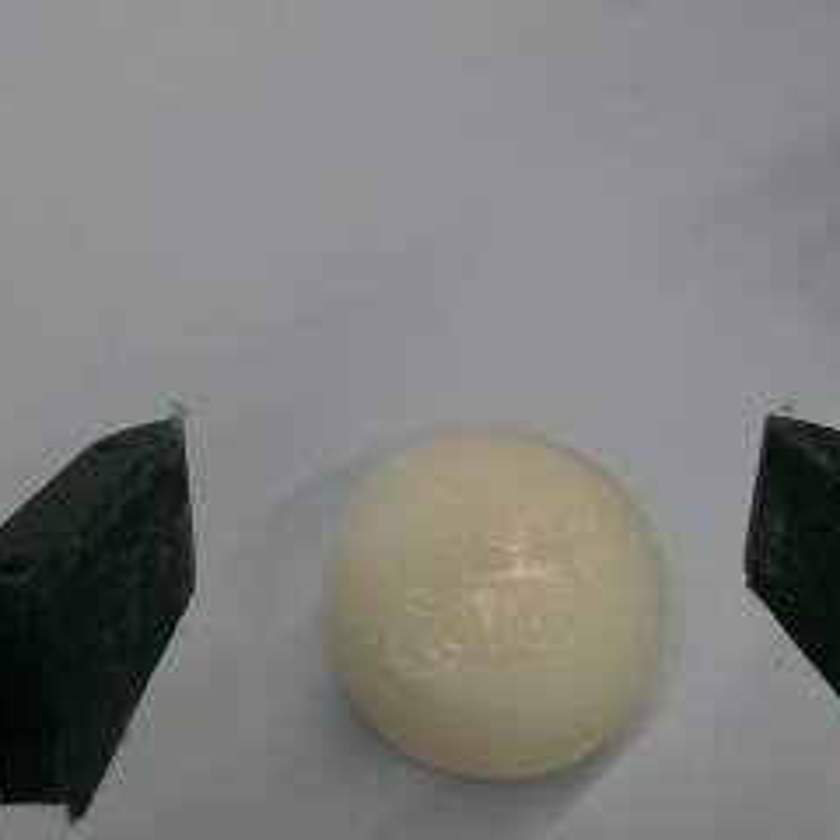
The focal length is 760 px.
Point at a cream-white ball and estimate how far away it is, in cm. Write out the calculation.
Location: (498, 600)
Endpoints: (495, 428), (495, 778)
Apparent size = 778 - 428 = 350 px
Physical size ≈ 6.6 cm
Depth = focal length * physical size / apparent size = 760 * 6.6 / 350 = 14.3 cm
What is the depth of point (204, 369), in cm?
20.8
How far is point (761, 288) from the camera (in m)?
0.239
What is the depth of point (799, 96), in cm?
30.7
